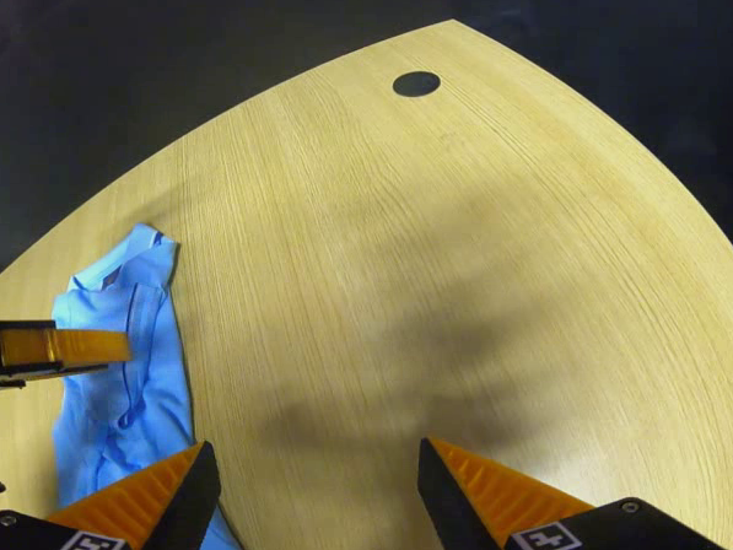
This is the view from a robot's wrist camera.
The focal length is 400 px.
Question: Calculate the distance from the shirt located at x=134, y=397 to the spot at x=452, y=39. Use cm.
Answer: 58.3 centimetres

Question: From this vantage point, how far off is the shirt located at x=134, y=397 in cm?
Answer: 29.1 centimetres

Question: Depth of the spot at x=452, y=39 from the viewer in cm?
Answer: 41.7 centimetres

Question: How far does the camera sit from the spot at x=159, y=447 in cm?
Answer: 26.0 centimetres

